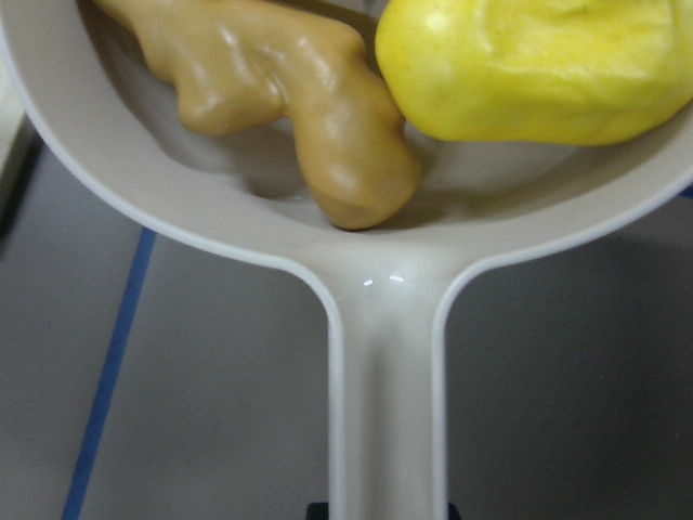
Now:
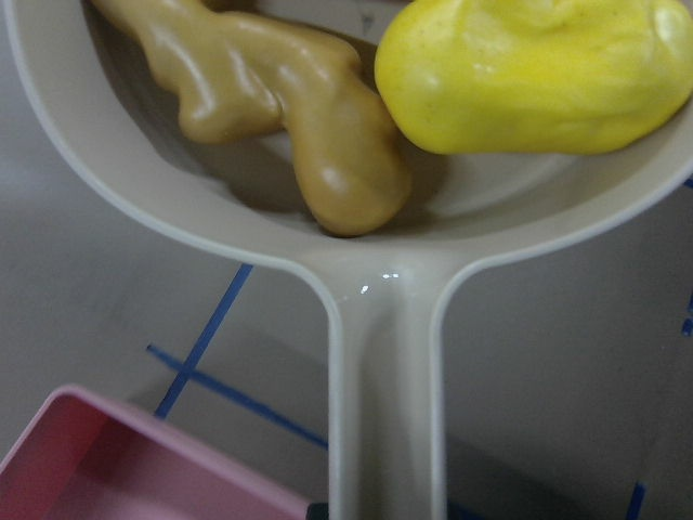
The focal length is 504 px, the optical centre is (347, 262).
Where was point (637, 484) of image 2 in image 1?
out of view
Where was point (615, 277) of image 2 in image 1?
[573, 441]
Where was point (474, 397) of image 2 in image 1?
out of view
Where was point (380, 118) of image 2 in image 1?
moved
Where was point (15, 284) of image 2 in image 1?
out of view
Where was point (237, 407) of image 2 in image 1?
out of view
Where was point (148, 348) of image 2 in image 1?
out of view
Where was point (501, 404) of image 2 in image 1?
out of view
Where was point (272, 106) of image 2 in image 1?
moved
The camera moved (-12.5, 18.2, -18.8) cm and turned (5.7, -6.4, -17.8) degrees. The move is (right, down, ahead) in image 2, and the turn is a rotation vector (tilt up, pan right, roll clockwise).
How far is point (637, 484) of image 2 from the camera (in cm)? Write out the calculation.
Match in image 1: out of view, so can't triangulate
Estimated depth ~ 44.4 cm
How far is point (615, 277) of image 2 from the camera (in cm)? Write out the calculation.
Match in image 1: (573, 441)
Lens distortion: small
Corrected for the turn = (573, 441) rotated by (-5.7, 6.4, 17.8) degrees = (575, 588)
Shift in y = 588 - 277 = 311 px
Pixels from centre = 588 - 262 = 326 px
Depth = (focal length * move down - pixels from centre * move ahead) / shift = (504 * 18.2 - 326 * (-18.8)) / 311 = (9172.8 - (-6128.8)) / 311 = 15301.6 / 311 = 49.2 cm
